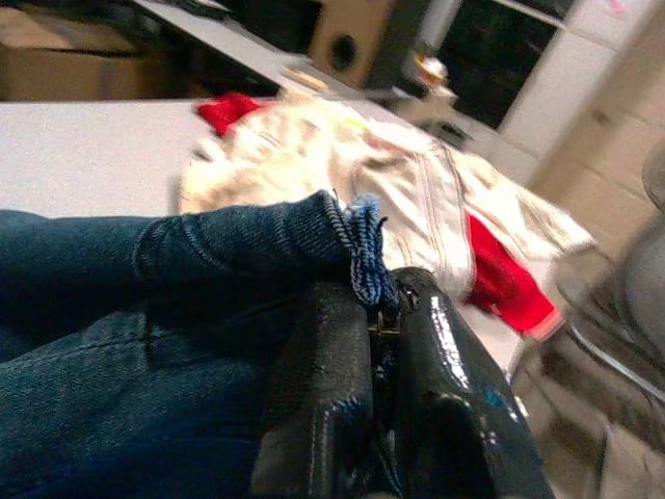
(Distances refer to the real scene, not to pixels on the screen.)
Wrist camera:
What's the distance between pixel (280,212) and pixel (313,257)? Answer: ~1.4 cm
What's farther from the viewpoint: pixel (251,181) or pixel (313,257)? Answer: pixel (251,181)
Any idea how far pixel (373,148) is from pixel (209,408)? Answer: ~40.8 cm
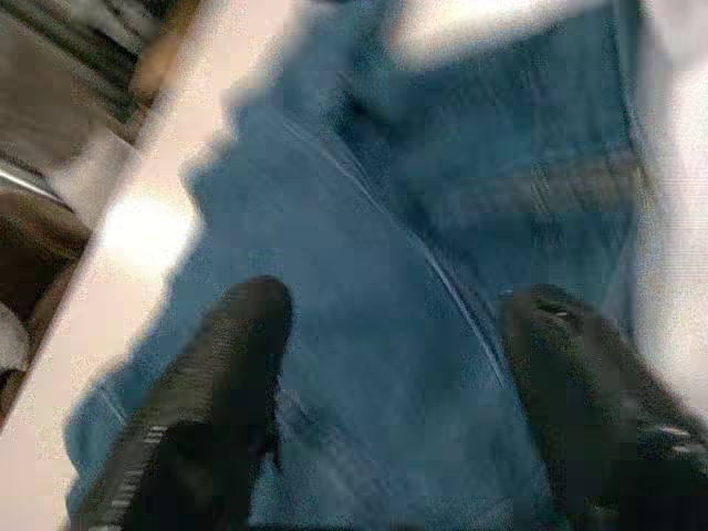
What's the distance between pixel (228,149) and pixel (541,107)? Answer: ~22.9 cm
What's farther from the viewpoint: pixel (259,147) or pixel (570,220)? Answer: pixel (259,147)
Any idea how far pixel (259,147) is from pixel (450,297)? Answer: ~18.1 cm
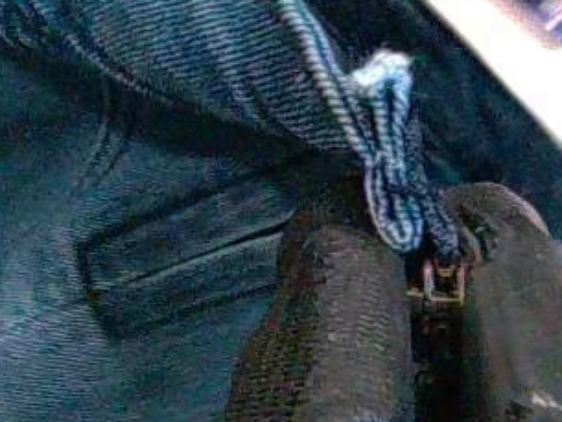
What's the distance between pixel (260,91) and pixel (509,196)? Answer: ~3.1 cm
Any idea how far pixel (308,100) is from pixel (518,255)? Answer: ~2.8 cm
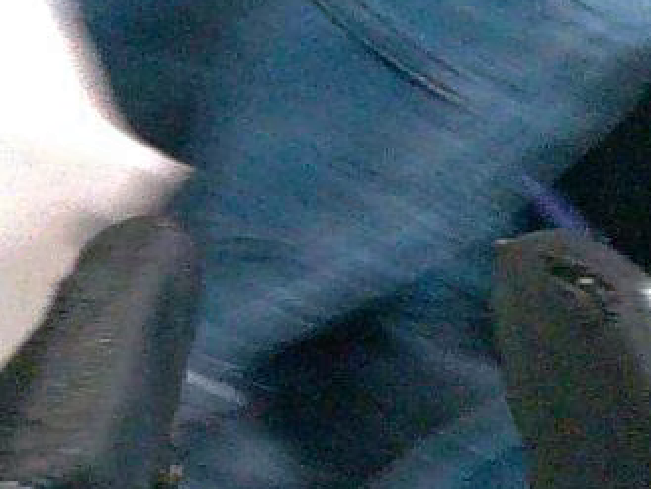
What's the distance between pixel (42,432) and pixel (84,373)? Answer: ~0.6 cm
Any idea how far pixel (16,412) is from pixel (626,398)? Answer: ~5.1 cm
